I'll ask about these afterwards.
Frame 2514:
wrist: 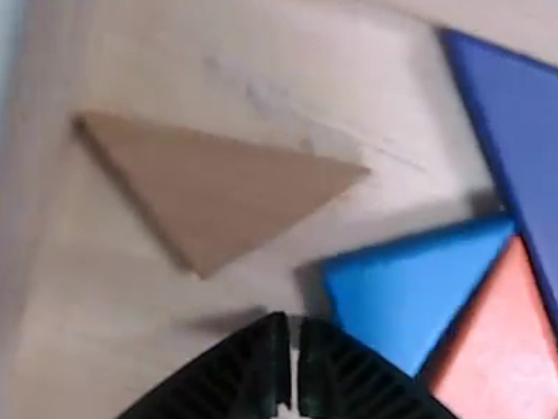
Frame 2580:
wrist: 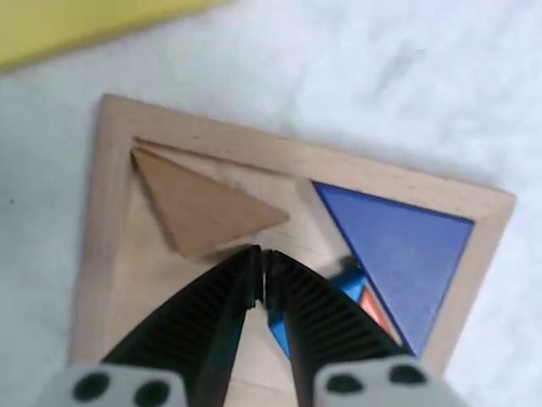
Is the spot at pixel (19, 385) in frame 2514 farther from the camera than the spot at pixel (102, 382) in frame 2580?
yes
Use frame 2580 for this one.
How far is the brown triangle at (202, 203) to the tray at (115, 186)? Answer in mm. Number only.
25
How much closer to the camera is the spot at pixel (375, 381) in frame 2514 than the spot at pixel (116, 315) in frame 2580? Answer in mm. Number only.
22
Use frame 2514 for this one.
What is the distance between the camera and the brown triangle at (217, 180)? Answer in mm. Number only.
110
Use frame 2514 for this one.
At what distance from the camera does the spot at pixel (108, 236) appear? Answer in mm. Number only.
119
